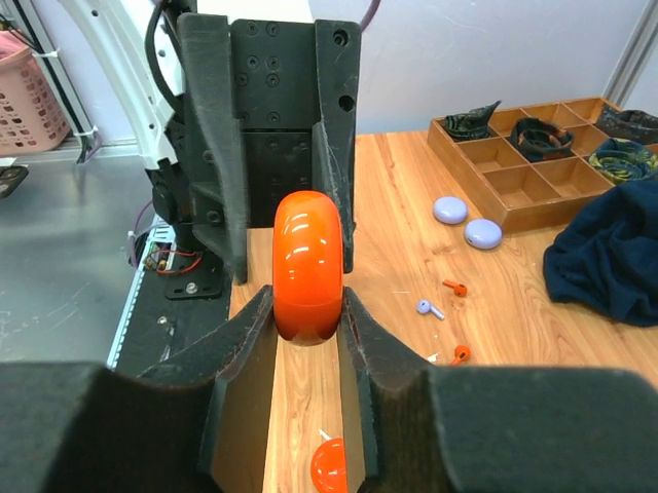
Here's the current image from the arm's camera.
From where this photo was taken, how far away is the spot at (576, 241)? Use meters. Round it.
0.50
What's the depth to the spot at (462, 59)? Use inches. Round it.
28
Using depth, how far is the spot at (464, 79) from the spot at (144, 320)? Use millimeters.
677
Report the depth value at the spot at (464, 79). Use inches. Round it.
29
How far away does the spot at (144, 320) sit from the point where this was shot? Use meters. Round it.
0.47
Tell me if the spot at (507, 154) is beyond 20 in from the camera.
Yes.
